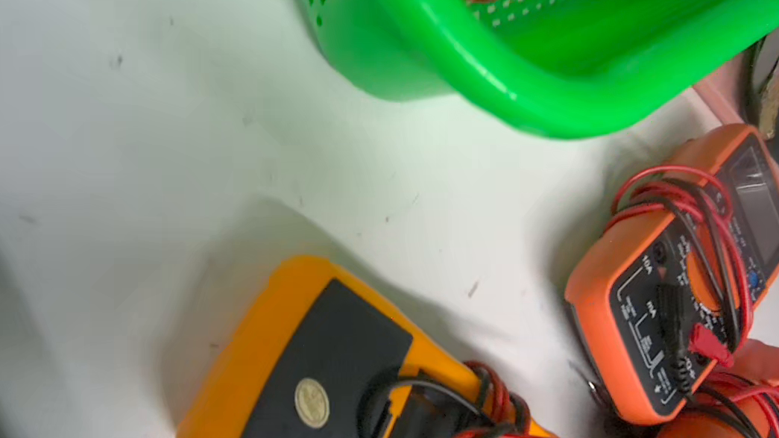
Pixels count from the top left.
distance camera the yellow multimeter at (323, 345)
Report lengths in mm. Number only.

146

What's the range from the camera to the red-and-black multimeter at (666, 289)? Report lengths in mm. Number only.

225

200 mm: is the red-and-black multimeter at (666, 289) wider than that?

Nope

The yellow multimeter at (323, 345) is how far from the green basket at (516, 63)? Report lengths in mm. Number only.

90

